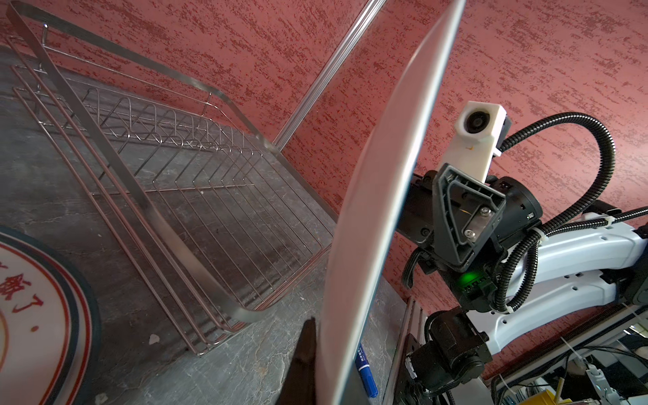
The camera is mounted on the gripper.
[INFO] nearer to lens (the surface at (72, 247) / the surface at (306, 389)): The surface at (306, 389)
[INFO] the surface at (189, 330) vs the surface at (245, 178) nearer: The surface at (189, 330)
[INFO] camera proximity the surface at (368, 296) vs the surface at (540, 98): The surface at (368, 296)
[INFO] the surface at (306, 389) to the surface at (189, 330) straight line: 0.235 m
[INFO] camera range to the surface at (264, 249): 0.409 m
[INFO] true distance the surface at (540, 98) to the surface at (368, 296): 0.833 m
